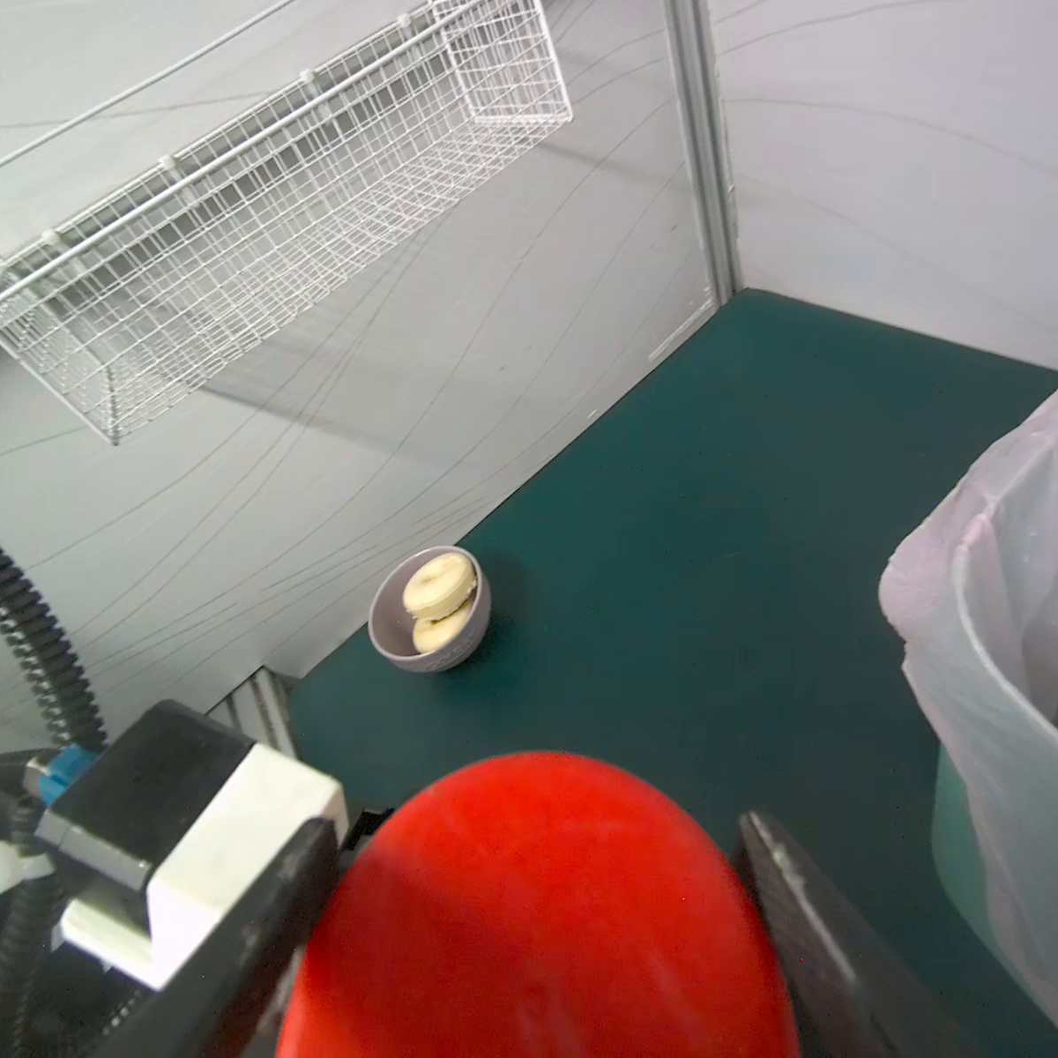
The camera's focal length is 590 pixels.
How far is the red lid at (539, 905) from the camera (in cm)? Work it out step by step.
Physical size ~ 5.8 cm
Edge pixels: (329, 905), (752, 905)
Size in pixels = 752 - 329 = 423 px
Distance from the camera = focal length * physical size / size in pixels = 590 * 5.8 / 423 = 8.1 cm
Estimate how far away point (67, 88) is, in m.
0.392
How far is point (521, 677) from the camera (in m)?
0.540
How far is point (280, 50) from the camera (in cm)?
44.7
